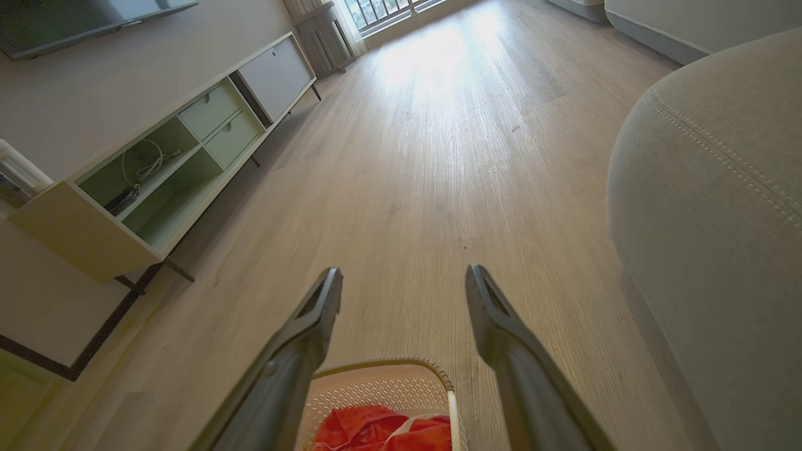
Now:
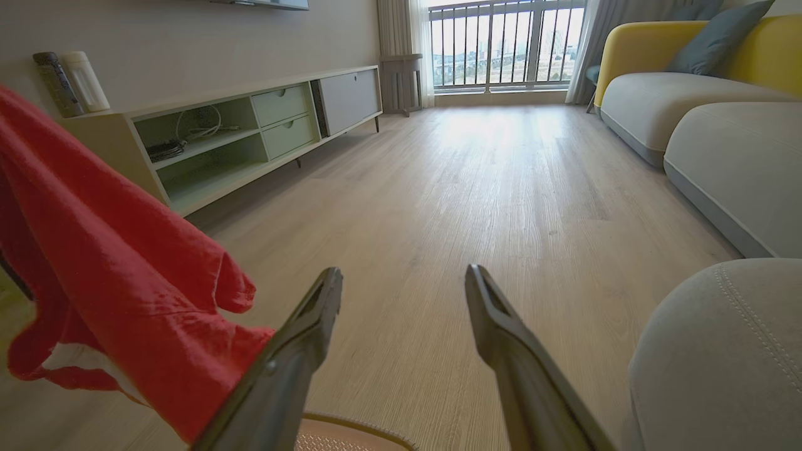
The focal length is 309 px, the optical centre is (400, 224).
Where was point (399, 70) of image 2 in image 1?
[316, 27]
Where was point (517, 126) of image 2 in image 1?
[455, 36]
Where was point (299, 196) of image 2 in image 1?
[269, 192]
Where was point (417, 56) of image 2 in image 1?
[328, 5]
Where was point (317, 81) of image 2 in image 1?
[236, 73]
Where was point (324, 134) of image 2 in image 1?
[267, 123]
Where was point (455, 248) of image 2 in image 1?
[427, 182]
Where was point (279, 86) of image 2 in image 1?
[201, 93]
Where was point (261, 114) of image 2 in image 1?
[196, 128]
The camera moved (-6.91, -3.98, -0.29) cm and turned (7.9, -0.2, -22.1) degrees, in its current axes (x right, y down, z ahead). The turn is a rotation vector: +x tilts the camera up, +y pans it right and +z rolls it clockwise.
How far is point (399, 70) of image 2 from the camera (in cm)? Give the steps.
Match in image 1: (316, 27)
Lens distortion: small
Without the rotation = (316, 27) rotated by (-7.9, 0.2, 22.1) degrees = (390, 67)
Shift in x = 390 − 399 = -9 px, too small to triangulate
Depth ≈ 318.8 cm
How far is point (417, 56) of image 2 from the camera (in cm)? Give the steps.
Match in image 1: (328, 5)
Lens distortion: small
Without the rotation = (328, 5) rotated by (-7.9, 0.2, 22.1) degrees = (408, 53)
Shift in x = 408 − 417 = -9 px, too small to triangulate
Depth ≈ 308.2 cm
